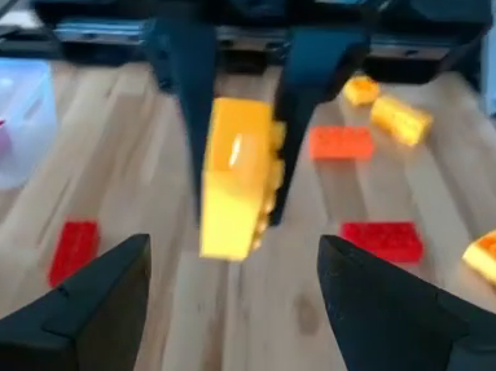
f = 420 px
Q: If this image were rotated 180 degrees, on which side of the small yellow-orange studded plastic brick at pixel (495, 256) would the red block at pixel (389, 239) be, right or left?
A: Right.
Q: Loading items starting from the right side of the image, is the red block at pixel (389, 239) loaded after or before the small yellow-orange studded plastic brick at pixel (495, 256)?
A: After.
